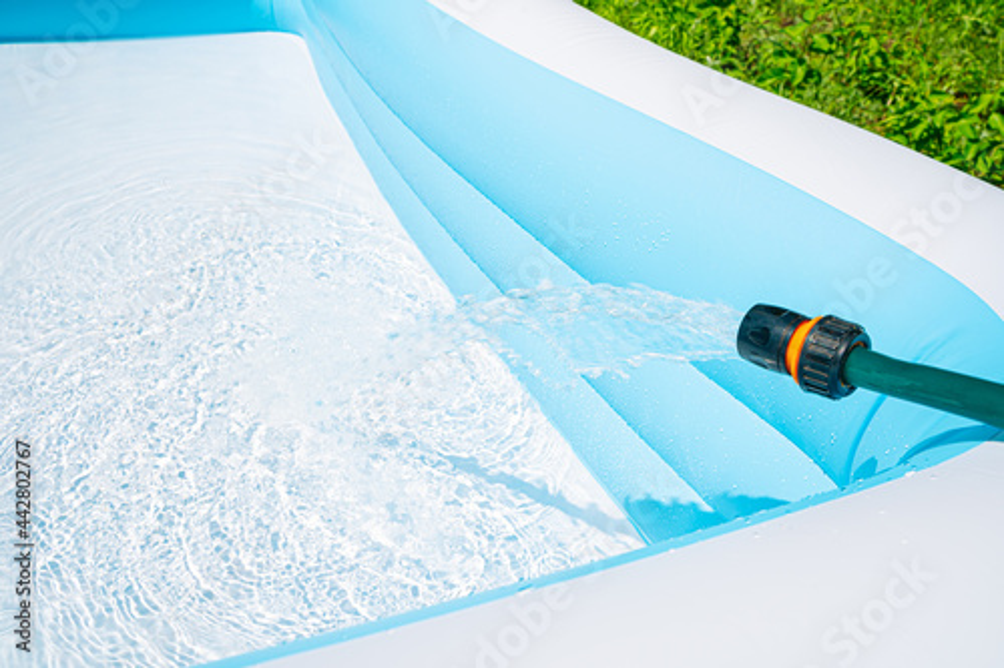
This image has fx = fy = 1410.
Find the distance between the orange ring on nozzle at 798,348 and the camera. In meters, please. Approximately 0.672 meters
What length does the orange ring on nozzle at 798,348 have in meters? Approximately 0.029 meters
